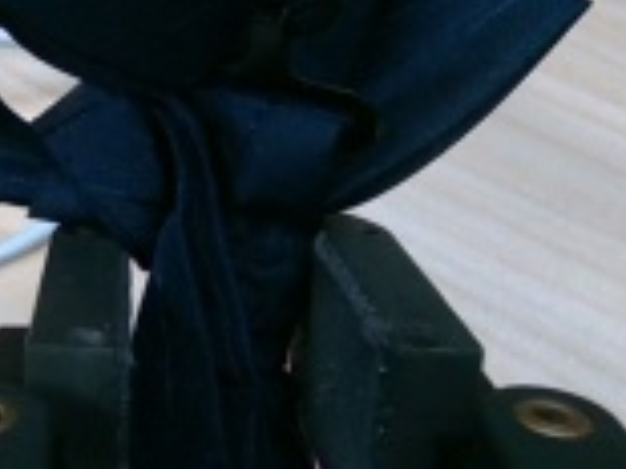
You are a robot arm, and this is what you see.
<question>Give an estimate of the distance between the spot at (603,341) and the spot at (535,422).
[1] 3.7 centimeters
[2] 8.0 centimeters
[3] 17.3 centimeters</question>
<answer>[3] 17.3 centimeters</answer>
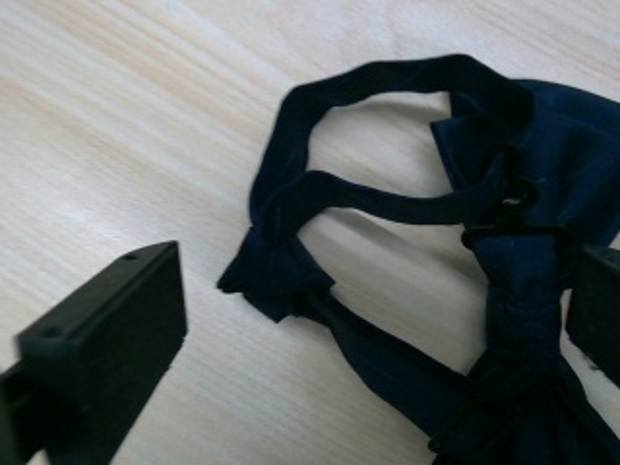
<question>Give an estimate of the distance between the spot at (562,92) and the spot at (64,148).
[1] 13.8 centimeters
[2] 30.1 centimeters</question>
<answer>[1] 13.8 centimeters</answer>
